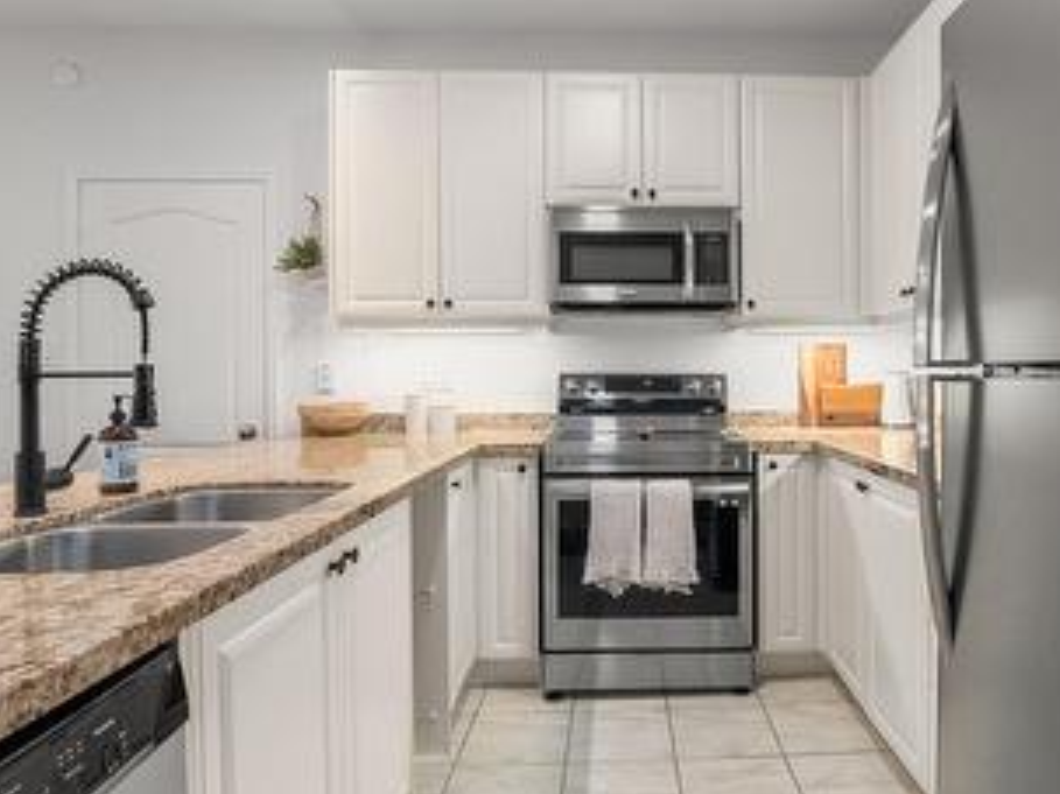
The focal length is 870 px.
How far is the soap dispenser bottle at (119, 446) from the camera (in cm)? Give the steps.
Edges: (118, 396), (120, 494)
True size ≈ 20.1 cm
Apparent size = √((120 - 118)² + (494 - 396)²) = 98 px
Distance from the camera = focal length · true size / apparent size = 870 · 20.1 / 98 = 178.4 cm
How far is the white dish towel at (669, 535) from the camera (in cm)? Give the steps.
Edges: (670, 479), (670, 591)
True size ≈ 38.5 cm
Apparent size = 591 - 479 = 112 px
Distance from the camera = focal length · true size / apparent size = 870 · 38.5 / 112 = 299.1 cm
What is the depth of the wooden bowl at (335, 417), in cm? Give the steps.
Edges: (298, 415), (372, 415)
True size ≈ 29.3 cm
Apparent size = 372 - 298 = 74 px
Distance from the camera = focal length · true size / apparent size = 870 · 29.3 / 74 = 344.5 cm
